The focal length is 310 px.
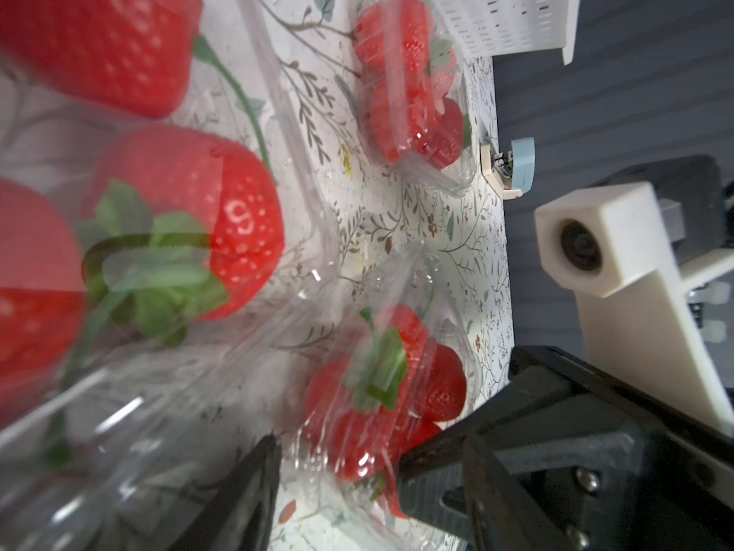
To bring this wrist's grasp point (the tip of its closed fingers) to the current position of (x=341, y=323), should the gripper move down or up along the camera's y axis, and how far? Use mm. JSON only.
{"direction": "up", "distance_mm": 30}

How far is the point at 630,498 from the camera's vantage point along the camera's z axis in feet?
0.324

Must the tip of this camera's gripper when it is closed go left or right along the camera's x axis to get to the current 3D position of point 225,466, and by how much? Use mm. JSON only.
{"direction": "left", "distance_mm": 43}

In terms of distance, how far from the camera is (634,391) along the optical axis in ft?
0.392

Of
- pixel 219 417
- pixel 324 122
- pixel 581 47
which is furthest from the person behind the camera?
pixel 581 47

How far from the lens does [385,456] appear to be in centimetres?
10.6

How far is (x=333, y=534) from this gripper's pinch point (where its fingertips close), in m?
0.065

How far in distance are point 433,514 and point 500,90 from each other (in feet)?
2.419

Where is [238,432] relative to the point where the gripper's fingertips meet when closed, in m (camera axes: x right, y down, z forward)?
(-0.041, -0.004, 0.002)

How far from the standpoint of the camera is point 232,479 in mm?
75

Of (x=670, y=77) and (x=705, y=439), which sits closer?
(x=705, y=439)

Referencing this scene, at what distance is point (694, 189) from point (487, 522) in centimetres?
10.5

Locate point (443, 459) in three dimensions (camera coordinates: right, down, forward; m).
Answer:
(0.026, 0.058, 0.105)

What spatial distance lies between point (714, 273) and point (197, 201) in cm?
14.3

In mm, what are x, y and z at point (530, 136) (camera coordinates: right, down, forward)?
(324, -259, 612)

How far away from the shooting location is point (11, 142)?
0.061 m

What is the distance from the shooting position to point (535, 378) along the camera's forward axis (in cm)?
13.0

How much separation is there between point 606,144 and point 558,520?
63.5 centimetres

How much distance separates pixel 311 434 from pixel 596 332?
124 millimetres

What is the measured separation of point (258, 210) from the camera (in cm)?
6.3

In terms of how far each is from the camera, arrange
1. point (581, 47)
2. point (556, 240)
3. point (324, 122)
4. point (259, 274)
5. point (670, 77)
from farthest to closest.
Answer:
point (581, 47) > point (670, 77) > point (324, 122) > point (556, 240) > point (259, 274)

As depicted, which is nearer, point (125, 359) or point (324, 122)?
point (125, 359)

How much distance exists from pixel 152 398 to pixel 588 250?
13.9 centimetres

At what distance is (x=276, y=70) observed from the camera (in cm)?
12.1

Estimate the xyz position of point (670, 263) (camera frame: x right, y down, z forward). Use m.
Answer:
(0.093, -0.004, 0.094)

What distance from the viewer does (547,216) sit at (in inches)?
4.62
